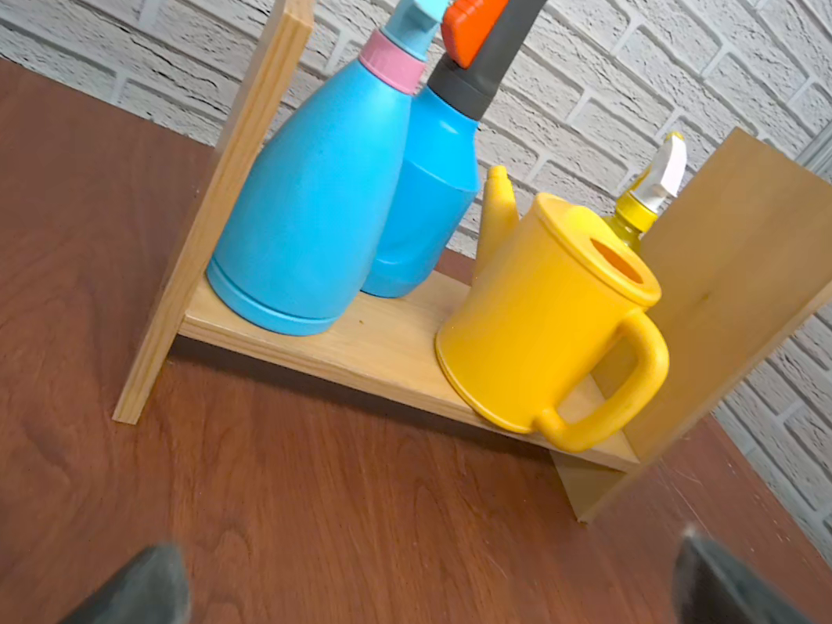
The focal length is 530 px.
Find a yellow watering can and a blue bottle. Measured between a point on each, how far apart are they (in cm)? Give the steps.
Yellow watering can: pixel (563, 294), depth ≈ 30.5 cm
Blue bottle: pixel (297, 249), depth ≈ 26.8 cm
Difference in the image plane ≈ 14.6 cm
Depth difference = 30.5 − 26.8 = 3.7 cm
Distance = √(difference in the image plane² + depth difference²) = √(14.6² + 3.7²) = 15.1 cm
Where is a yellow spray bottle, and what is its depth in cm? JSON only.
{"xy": [646, 200], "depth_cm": 41.0}
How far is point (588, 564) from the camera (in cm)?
40.4
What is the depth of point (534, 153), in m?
0.720
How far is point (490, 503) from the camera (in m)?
0.393
